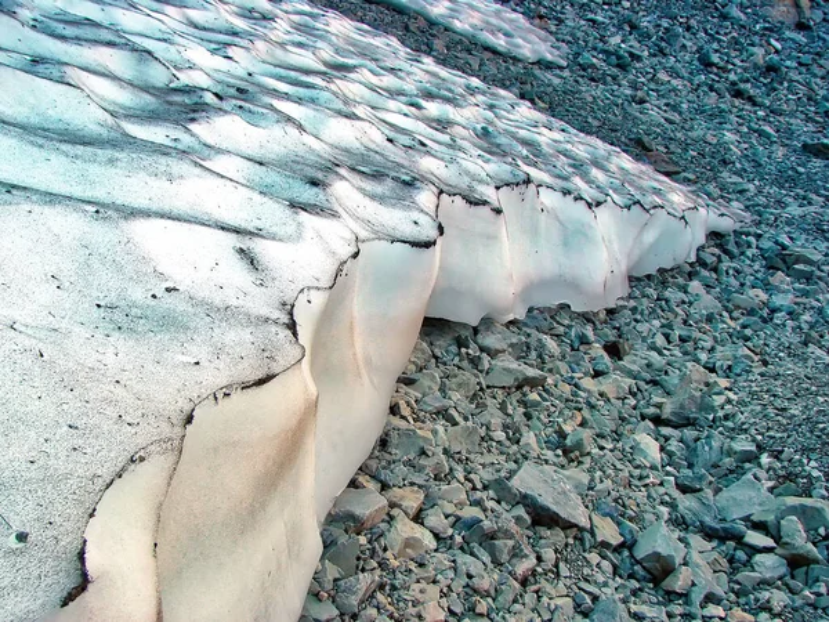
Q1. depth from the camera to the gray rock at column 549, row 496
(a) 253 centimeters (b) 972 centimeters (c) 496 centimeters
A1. (c)

